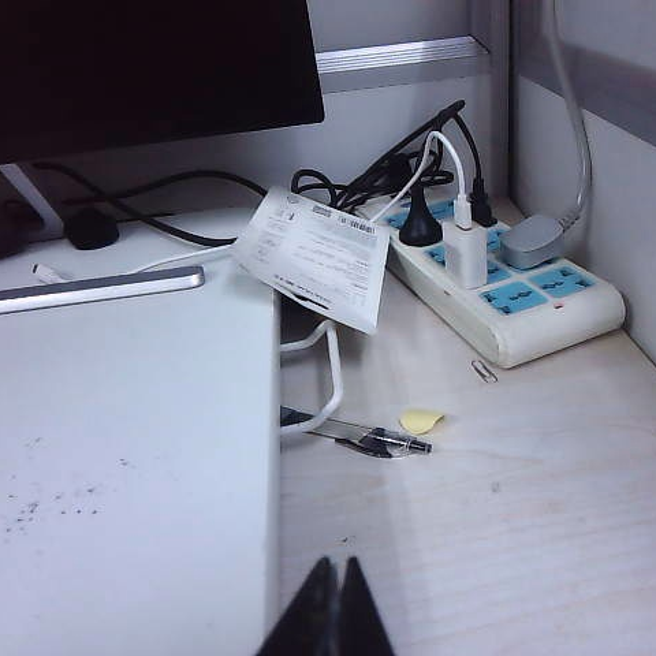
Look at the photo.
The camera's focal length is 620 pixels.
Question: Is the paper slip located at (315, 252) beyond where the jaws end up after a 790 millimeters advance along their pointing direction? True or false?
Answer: False

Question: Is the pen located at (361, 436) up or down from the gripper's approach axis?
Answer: Down

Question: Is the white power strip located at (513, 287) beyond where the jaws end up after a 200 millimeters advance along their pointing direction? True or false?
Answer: True

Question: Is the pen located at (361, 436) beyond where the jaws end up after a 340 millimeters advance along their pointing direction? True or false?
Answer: False

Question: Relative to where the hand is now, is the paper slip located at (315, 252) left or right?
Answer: Left

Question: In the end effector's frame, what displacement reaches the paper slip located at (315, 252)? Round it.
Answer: Left 6 centimeters, down 10 centimeters, forward 33 centimeters

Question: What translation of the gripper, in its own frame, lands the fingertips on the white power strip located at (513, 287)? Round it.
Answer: Right 9 centimeters, down 13 centimeters, forward 34 centimeters

